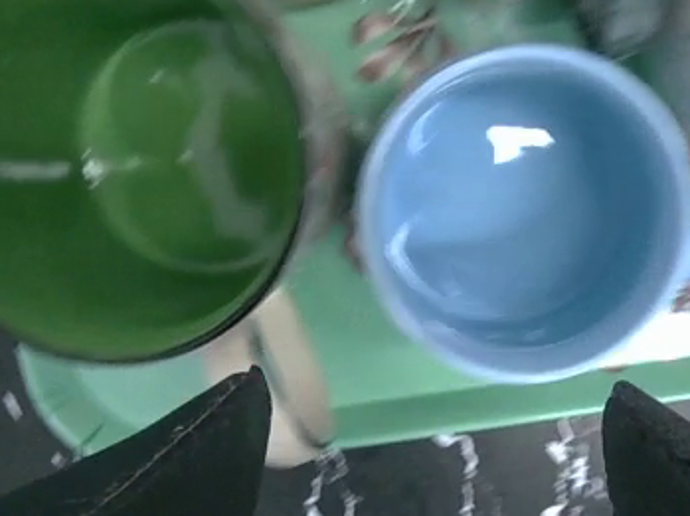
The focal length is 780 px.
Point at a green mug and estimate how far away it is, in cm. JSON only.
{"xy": [113, 151], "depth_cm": 27.6}
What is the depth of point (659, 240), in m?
0.22
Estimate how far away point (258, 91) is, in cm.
27.7
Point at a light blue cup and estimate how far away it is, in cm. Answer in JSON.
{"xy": [530, 230], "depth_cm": 28.4}
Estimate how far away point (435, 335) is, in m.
0.22
